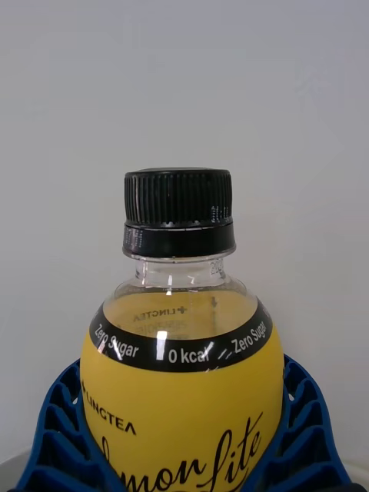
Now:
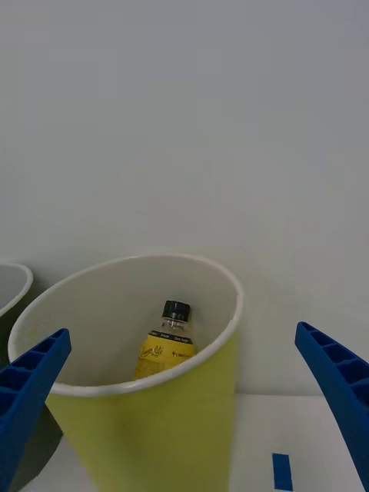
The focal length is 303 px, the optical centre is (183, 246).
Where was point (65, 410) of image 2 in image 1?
out of view
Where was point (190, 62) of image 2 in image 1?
out of view
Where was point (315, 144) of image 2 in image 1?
out of view
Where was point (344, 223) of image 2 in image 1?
out of view
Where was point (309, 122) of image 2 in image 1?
out of view
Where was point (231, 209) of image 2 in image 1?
out of view
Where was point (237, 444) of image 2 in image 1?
out of view
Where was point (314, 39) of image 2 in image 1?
out of view
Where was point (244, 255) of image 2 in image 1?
out of view
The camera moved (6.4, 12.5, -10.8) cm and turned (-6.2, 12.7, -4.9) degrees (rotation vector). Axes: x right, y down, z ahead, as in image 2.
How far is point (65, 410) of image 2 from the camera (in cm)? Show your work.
Same point in image 1: out of view, so can't triangulate
Depth ≈ 21.0 cm
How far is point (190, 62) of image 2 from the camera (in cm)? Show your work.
Same point in image 1: out of view, so can't triangulate
Depth ≈ 28.0 cm
